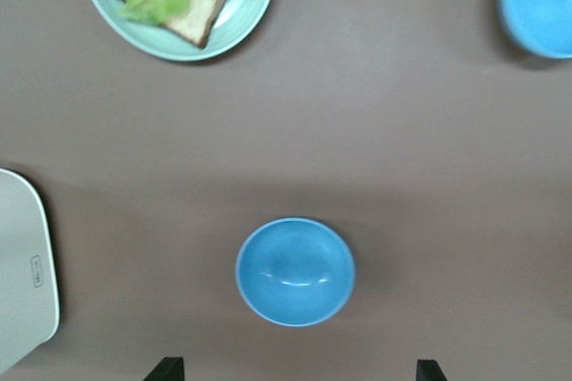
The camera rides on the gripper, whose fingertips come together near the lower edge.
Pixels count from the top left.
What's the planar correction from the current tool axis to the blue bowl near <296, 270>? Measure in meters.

0.029 metres left; 0.030 metres down.

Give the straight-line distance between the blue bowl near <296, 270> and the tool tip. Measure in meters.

0.331 metres.

